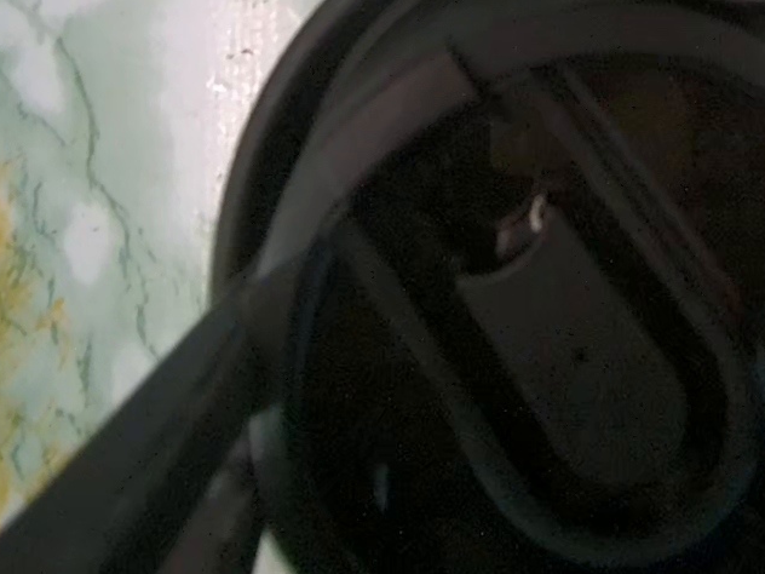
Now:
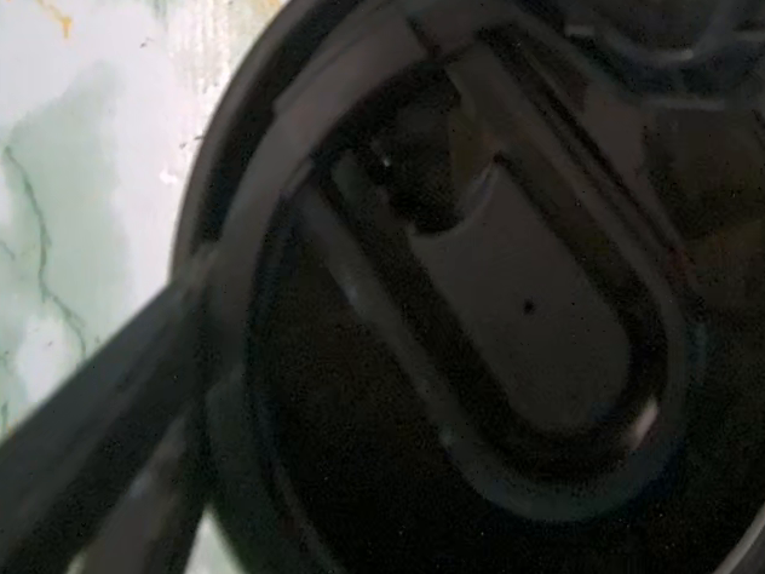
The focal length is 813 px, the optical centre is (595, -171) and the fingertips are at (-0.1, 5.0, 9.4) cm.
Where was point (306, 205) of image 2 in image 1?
[347, 240]
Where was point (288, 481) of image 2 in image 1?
[330, 517]
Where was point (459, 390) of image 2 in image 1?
[503, 433]
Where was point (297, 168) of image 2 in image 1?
[333, 209]
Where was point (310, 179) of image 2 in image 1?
[349, 218]
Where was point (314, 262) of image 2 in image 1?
[357, 293]
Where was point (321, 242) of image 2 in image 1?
[363, 277]
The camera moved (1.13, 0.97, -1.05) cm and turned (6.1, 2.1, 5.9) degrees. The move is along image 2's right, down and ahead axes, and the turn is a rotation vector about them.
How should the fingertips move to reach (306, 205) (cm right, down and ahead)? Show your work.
Match in image 1: (347, 240)
Lens distortion: small
Without the rotation = (347, 240) rotated by (-6.1, -2.1, -5.9) degrees = (349, 388)
Shift in y = 388 − 205 = 183 px
Pixels from centre = 388 − (-171) = 559 px
Depth = (focal length × move down − pixels from centre × move ahead) / shift = (813 × 0.97 − 559 × (-1.05)) / 183 = (788.61 − (-586.95)) / 183 = 1375.56 / 183 = 7.5 cm
Right of the camera ≈ -2.7 cm
Down from the camera ≈ 3.3 cm
From the fingertips = (right, down, depth) − fingertips = (-2.7, 3.3, 7.5) − (-0.1, 5.0, 9.4) = (-2.6, -1.7, -1.9) cm
Between the fingers? no
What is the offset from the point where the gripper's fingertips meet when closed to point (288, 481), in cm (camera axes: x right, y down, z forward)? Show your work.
Match in image 1: (330, 517)
Lens distortion: small
Without the rotation = (330, 517) rotated by (-6.1, -2.1, -5.9) degrees = (352, 720)
Shift in y = 720 − 481 = 239 px
Pixels from centre = 720 − (-171) = 891 px
Depth = (focal length × move down − pixels from centre × move ahead) / shift = (813 × 0.97 − 891 × (-1.05)) / 239 = (788.61 − (-935.55)) / 239 = 1724.16 / 239 = 7.2 cm
Right of the camera ≈ -2.8 cm
Down from the camera ≈ 5.4 cm
From the fingertips = (right, down, depth) − fingertips = (-2.8, 5.4, 7.2) − (-0.1, 5.0, 9.4) = (-2.7, 0.4, -2.2) cm
Between the fingers? maybe
